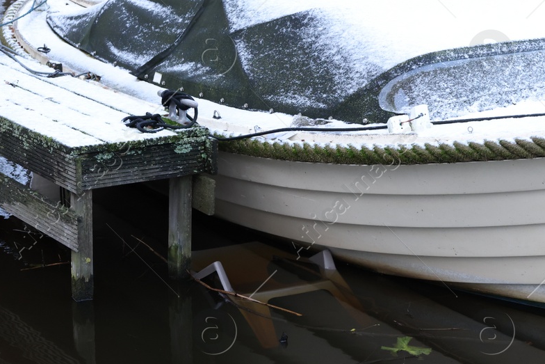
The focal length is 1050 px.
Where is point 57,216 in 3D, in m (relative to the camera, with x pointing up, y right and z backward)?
(-0.20, -1.25, -6.27)

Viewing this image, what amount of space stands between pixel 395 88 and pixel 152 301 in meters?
1.96

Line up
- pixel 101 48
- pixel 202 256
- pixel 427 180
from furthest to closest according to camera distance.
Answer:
pixel 101 48, pixel 202 256, pixel 427 180

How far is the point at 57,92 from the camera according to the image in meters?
7.26

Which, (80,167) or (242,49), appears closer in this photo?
(80,167)

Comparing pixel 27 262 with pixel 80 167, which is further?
pixel 27 262

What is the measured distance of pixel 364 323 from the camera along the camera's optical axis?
614cm

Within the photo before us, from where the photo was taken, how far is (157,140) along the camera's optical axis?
6145 millimetres

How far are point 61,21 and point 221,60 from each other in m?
2.51

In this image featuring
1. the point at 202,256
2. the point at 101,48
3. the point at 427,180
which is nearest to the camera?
the point at 427,180

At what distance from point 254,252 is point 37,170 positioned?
157 cm

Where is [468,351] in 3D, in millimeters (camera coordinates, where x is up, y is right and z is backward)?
(-946, 1090, -5800)

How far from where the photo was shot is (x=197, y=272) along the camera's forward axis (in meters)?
6.79

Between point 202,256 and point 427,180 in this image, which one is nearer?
point 427,180

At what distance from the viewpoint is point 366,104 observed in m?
6.28

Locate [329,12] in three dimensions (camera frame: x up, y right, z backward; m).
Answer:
(1.09, 0.36, -6.76)

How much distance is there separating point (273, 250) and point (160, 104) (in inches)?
49.6

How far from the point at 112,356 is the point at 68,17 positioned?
4.17m

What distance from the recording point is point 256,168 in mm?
6570

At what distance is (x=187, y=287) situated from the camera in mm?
6655

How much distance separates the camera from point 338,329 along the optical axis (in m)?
6.08

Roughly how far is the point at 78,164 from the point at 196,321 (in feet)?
3.78

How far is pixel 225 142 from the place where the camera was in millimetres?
6567
